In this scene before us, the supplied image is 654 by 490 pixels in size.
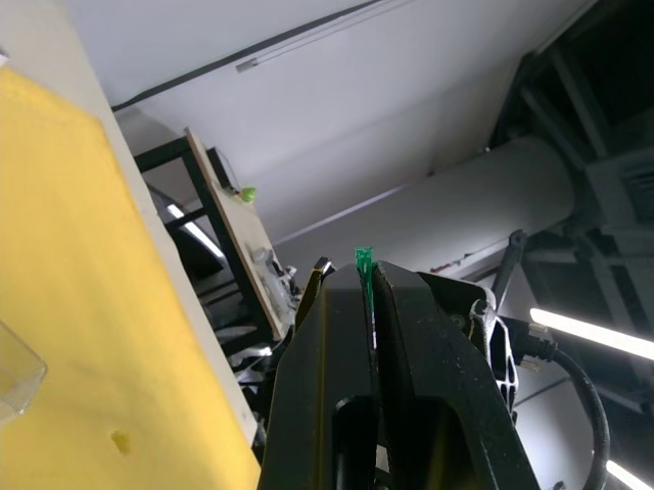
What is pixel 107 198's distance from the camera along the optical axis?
1.574 ft

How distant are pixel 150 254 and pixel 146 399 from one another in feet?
0.79

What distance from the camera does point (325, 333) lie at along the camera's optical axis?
0.07m

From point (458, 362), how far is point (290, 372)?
0.03 metres

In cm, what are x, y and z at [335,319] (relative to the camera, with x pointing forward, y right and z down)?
(7.1, 0.1, 1.3)

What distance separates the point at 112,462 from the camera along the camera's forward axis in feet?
0.88

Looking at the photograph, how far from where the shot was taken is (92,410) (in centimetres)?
27.3

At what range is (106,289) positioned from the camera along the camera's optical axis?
374mm

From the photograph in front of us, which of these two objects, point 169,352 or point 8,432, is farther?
point 169,352

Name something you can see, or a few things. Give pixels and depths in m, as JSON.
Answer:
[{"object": "green fuse", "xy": [363, 257], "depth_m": 0.101}]

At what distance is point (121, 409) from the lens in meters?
0.31

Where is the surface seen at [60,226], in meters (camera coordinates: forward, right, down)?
(0.345, -0.233, -0.015)

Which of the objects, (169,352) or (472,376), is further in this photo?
(169,352)

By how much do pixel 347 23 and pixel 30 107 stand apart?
1.27m

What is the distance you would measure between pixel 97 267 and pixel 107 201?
0.434ft

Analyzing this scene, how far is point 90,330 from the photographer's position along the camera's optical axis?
0.32 m

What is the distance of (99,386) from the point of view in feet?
0.96

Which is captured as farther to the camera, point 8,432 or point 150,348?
point 150,348
